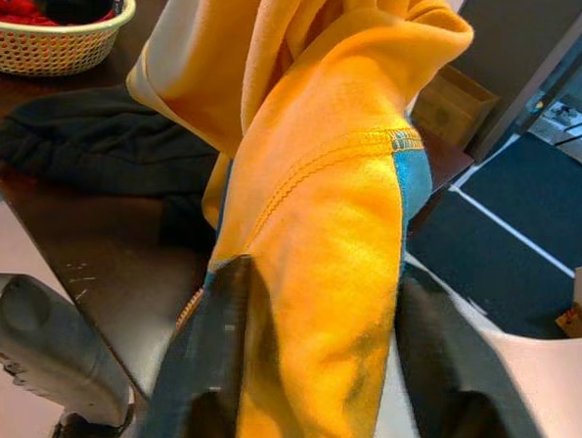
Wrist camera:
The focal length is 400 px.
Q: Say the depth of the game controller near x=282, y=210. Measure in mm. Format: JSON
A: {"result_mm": null}
Q: Locate a woven basket with one point. Format: JSON
A: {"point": [51, 43]}
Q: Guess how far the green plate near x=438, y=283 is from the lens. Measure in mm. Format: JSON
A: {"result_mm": null}
Q: Locate a black garment with one point. Format: JSON
A: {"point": [81, 148]}
Q: Point to a dark brown table, then give the depth in mm. Format: JSON
A: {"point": [90, 251], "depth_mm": 395}
